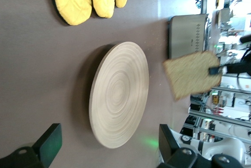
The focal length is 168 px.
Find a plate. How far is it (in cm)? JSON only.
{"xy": [119, 95], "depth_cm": 49.8}
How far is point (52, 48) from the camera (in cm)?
31.6
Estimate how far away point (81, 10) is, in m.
0.340
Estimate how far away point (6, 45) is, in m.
0.251
